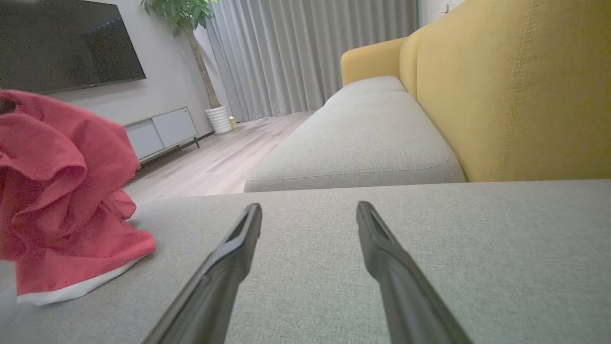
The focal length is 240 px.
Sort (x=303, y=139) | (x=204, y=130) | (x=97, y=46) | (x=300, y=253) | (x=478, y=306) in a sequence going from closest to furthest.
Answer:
(x=478, y=306) < (x=300, y=253) < (x=303, y=139) < (x=97, y=46) < (x=204, y=130)

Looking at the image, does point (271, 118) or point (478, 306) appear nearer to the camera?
point (478, 306)

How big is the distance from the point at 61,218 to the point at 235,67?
4.067 metres

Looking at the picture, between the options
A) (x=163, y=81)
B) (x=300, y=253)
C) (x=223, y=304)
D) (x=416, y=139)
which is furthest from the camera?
(x=163, y=81)

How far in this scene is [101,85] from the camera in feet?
7.024

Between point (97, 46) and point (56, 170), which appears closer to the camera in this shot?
point (56, 170)

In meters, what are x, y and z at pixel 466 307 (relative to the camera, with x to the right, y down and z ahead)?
(0.120, 0.087, 0.171)

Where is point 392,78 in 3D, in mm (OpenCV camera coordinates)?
(780, -1014, 2096)

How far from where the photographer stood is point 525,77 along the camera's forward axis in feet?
1.133

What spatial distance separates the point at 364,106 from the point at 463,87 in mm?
537

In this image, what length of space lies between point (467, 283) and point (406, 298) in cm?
16.8

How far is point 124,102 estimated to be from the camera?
7.779ft

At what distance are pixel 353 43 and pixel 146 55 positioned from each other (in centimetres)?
256.1

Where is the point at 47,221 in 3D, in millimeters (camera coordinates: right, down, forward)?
(-321, 37, 277)

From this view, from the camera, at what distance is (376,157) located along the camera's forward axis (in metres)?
0.552

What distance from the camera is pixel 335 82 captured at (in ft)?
11.271

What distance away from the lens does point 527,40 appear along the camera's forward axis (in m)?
0.329

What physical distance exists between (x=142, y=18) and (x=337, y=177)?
3.380 meters

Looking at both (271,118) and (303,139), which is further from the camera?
(271,118)

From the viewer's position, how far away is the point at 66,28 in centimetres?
180.3

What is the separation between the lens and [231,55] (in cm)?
365.1

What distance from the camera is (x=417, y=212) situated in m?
0.289

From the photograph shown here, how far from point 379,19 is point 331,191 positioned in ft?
11.373
